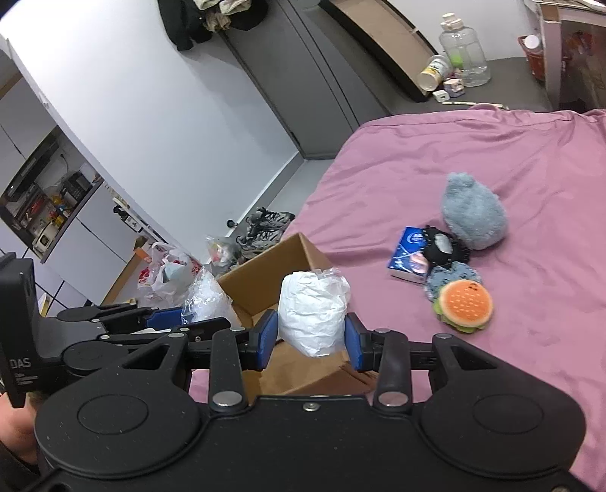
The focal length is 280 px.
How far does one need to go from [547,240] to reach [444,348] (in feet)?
1.005

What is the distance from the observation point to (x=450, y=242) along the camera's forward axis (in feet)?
1.078

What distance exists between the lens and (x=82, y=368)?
0.346 feet

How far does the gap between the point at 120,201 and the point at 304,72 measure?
3.922ft

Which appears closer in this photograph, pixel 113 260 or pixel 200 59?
pixel 200 59

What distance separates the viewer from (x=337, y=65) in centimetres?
109.0

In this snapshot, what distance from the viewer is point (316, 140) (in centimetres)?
160.8

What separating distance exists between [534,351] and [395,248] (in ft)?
0.771

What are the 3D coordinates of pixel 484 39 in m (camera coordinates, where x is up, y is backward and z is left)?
(0.742, -0.639, -0.610)

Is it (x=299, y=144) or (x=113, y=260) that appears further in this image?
(x=113, y=260)

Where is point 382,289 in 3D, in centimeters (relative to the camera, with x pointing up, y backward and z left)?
(-5.2, -36.4, -9.4)

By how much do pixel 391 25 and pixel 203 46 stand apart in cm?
100.4

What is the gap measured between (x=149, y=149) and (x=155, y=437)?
1383mm

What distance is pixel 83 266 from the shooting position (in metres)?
1.839

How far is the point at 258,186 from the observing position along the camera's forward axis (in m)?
1.590

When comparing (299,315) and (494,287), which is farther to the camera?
(494,287)

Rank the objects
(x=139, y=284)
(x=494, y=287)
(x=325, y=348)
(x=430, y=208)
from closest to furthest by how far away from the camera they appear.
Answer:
1. (x=325, y=348)
2. (x=494, y=287)
3. (x=430, y=208)
4. (x=139, y=284)

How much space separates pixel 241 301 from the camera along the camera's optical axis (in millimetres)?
423

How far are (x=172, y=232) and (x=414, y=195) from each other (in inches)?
46.97

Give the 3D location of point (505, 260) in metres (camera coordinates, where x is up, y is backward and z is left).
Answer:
(-0.013, -0.283, -0.234)

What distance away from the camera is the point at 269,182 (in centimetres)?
164.2

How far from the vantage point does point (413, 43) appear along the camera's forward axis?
2.454 ft

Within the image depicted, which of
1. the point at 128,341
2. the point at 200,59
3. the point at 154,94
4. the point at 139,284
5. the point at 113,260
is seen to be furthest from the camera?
the point at 113,260
